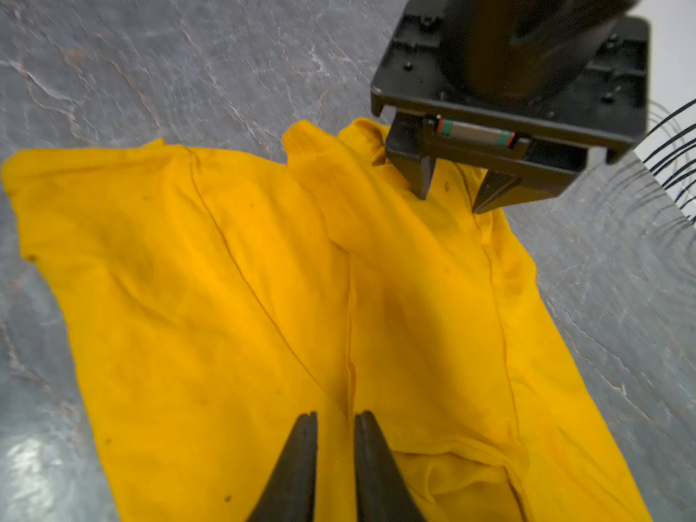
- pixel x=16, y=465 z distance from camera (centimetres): 9.9
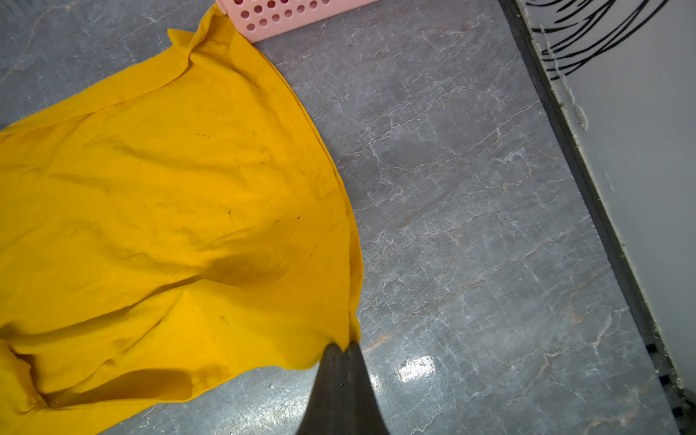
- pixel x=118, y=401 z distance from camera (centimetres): 24.0
